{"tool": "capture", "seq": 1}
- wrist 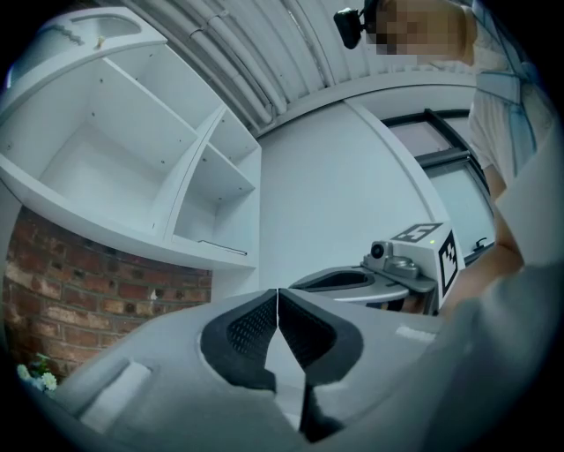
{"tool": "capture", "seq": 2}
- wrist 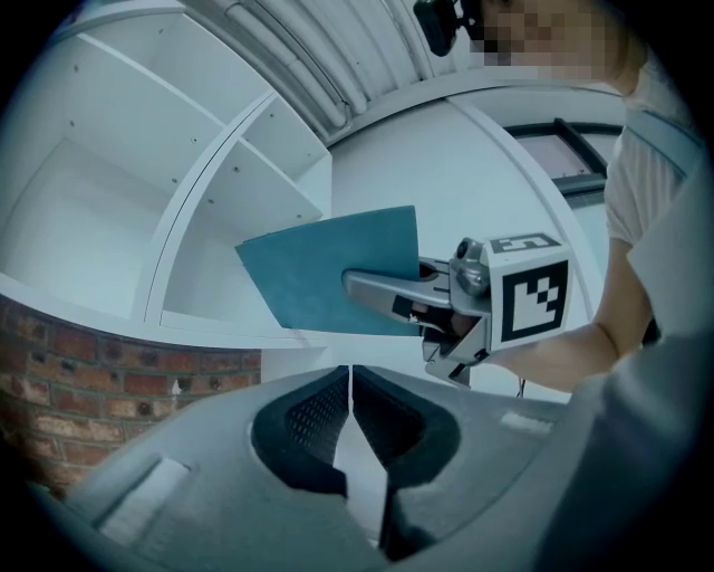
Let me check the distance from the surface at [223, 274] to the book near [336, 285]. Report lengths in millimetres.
375
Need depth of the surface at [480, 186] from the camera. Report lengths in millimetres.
571
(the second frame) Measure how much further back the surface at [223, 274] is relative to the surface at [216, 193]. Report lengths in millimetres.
78
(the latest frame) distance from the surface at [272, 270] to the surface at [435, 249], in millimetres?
593
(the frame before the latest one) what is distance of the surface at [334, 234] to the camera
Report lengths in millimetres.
676
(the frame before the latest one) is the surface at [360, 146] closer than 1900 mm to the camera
yes
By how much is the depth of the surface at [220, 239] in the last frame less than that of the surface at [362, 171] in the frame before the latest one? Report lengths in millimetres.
342
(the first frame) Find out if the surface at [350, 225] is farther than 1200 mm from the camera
no
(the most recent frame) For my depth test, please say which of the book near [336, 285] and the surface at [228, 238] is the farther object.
surface at [228, 238]
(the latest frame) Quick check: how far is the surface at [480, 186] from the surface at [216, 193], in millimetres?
925
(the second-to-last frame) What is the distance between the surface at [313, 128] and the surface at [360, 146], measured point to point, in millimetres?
523
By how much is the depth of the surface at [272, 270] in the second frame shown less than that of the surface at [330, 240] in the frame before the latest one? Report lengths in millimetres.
478
